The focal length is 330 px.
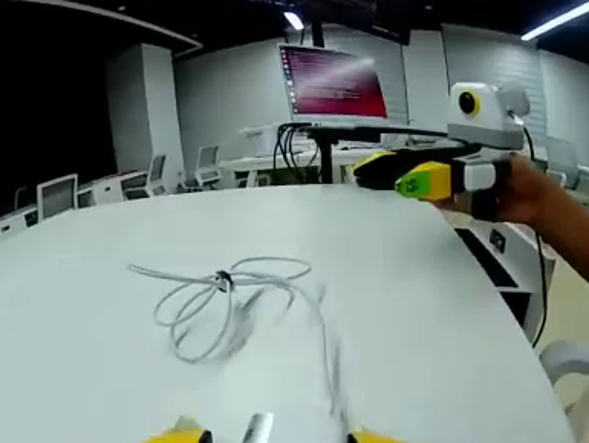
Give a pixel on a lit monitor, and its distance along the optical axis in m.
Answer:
(332, 82), 0.867 m

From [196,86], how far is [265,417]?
519.0cm

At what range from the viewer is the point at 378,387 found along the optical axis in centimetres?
14.6

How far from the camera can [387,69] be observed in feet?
13.16

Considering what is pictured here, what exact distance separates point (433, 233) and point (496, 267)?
0.23 metres

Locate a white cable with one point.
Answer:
[225,296]

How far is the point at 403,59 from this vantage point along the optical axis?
12.955 feet

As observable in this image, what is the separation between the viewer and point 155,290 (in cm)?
28.0

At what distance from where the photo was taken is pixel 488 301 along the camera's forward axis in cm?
21.2

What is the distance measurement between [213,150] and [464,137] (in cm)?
419.8

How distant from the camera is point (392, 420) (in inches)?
4.84

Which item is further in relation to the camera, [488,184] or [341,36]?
[341,36]

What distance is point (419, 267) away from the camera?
0.28 metres

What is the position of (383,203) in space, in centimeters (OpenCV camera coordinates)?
(15.1, -3.4, 53.9)

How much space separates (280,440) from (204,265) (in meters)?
0.26

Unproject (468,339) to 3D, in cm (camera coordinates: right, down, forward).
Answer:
(11.2, 6.9, 17.3)

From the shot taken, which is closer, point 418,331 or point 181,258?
point 418,331

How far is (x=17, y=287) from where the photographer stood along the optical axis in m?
0.32

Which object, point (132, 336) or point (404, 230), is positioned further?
point (404, 230)
